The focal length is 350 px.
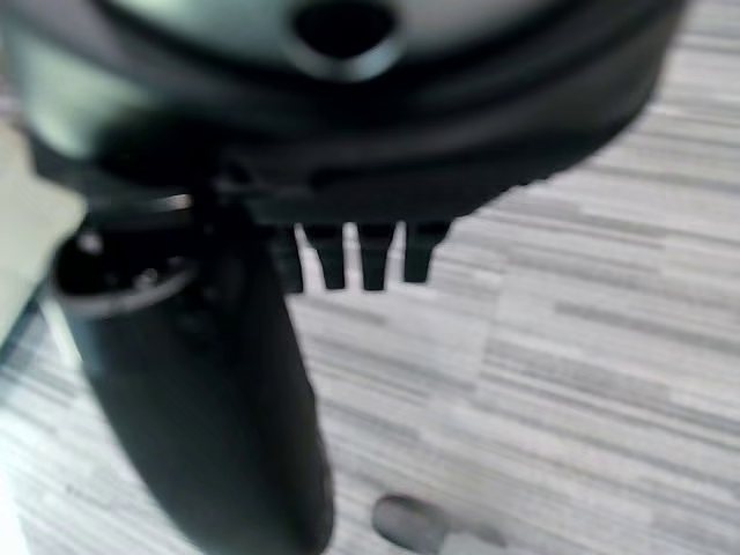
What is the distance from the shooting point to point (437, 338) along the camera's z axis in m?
0.61

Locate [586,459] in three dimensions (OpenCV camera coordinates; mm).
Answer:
(316, 247, 509)

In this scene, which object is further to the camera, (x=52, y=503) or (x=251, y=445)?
(x=52, y=503)

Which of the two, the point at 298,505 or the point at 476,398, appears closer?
the point at 298,505

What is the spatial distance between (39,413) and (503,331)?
3.167 ft

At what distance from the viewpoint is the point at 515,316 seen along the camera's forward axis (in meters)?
0.60

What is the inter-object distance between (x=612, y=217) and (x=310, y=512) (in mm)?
743

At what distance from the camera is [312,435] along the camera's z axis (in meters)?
0.08

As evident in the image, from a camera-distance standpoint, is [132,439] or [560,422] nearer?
[132,439]

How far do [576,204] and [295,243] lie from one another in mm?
697

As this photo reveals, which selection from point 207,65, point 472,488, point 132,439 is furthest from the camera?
point 472,488

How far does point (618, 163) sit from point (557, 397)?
471mm

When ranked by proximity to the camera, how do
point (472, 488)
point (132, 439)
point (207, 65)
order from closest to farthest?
1. point (207, 65)
2. point (132, 439)
3. point (472, 488)

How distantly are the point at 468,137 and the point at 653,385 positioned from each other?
65.5cm

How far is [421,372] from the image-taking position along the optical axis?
0.59 meters

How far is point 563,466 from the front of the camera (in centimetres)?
51.1

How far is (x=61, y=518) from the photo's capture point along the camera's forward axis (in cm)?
65.6

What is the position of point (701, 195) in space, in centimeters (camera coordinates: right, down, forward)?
(59.9, -16.9, 62.7)

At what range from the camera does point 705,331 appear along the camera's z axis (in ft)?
1.79

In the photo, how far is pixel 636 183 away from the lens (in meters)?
0.66

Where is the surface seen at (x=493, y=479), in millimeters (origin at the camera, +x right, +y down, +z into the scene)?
(184, 282, 520)

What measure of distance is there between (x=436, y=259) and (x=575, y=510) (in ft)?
1.44

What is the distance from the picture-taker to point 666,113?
69.6 centimetres
